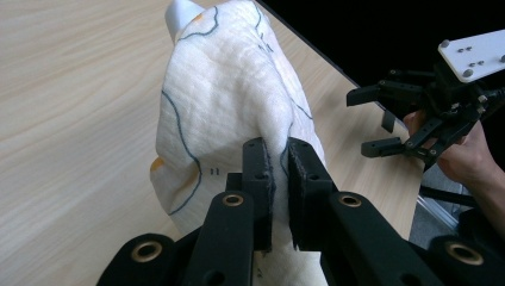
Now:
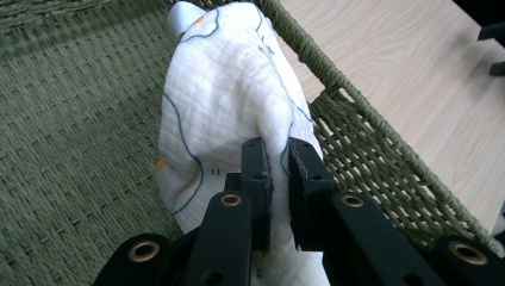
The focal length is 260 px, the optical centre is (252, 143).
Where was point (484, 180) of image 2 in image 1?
out of view
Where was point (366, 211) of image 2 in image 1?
on the gripper
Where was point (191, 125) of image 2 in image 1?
moved
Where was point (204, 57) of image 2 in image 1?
moved
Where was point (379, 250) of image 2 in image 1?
on the gripper
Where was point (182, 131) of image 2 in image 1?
moved
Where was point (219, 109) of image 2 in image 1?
moved
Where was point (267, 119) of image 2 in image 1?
moved
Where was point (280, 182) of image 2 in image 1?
moved
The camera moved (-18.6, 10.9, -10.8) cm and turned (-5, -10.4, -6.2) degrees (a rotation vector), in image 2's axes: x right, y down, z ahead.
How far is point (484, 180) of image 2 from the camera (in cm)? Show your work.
In image 1: out of view, so can't triangulate
Depth ≈ 34.5 cm
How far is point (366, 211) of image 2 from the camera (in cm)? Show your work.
In image 1: it moves with the camera, so can't triangulate
Depth ≈ 6.7 cm
